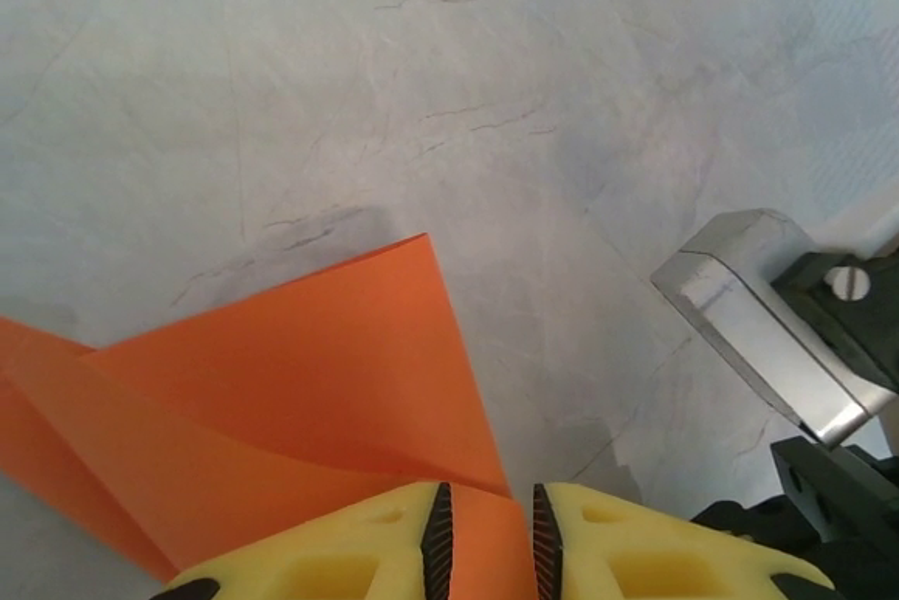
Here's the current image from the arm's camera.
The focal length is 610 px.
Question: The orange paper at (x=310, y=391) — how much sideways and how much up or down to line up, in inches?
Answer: left by 1.3 inches and up by 0.3 inches

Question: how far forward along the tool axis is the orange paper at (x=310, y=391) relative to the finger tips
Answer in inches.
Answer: ~0.8 inches

